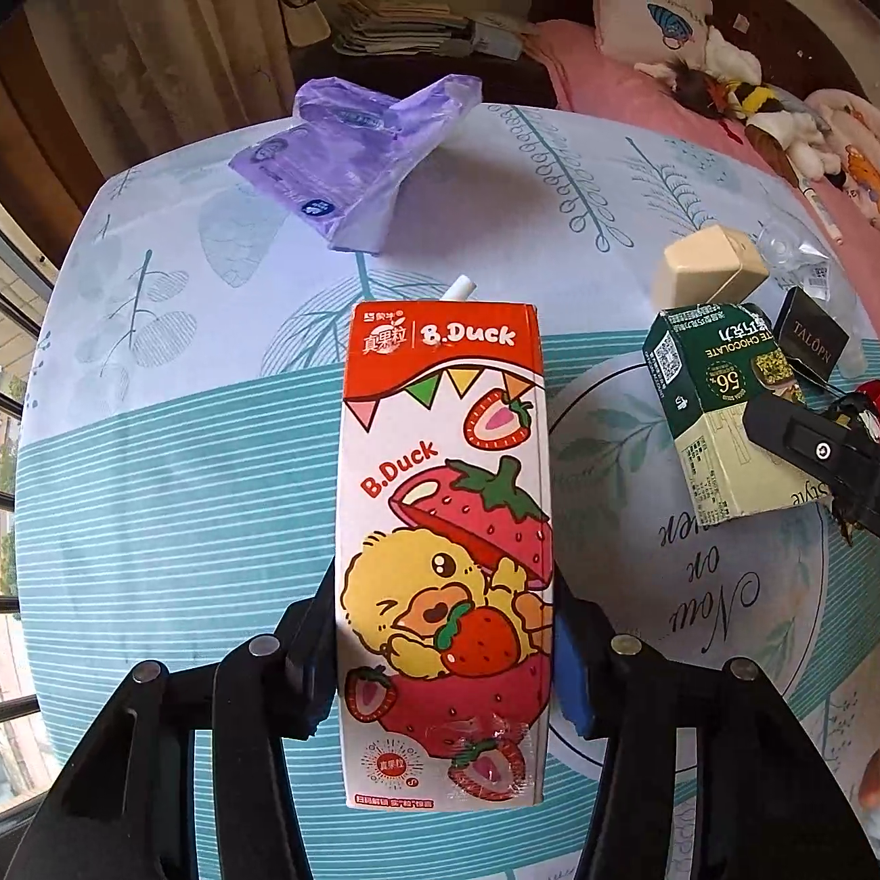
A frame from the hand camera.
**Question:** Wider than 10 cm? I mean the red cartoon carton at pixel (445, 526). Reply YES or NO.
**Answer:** NO

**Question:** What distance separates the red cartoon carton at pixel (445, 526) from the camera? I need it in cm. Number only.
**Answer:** 8.4

